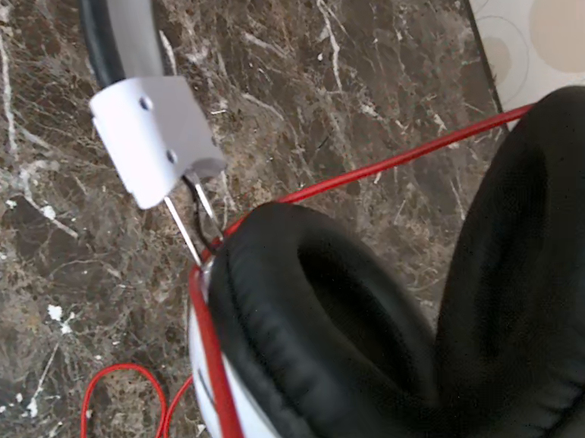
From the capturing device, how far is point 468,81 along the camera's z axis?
1.838 feet

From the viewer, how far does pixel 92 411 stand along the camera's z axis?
0.366 meters

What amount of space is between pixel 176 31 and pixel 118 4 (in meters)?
0.282

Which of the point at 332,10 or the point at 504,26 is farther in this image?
the point at 504,26

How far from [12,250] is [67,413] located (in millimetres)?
107

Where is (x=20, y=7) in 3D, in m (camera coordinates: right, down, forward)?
(-0.194, -0.144, 0.374)

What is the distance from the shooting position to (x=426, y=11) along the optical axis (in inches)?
21.50

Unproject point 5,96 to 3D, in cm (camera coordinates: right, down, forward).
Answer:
(-19.5, -8.1, 36.4)

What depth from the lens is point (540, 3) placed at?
21.10 inches

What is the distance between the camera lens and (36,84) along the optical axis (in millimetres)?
373

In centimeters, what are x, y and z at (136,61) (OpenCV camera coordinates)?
(-4.8, -4.7, 16.3)

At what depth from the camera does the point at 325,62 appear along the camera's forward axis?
18.92 inches

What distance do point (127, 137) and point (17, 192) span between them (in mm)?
241

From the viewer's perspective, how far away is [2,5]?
36.9cm

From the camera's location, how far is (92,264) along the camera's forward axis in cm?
37.6

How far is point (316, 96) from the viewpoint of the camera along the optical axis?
0.471 m

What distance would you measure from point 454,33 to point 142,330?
0.439 m

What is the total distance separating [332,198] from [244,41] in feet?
0.502

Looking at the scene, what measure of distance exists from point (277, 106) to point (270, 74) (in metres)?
0.028
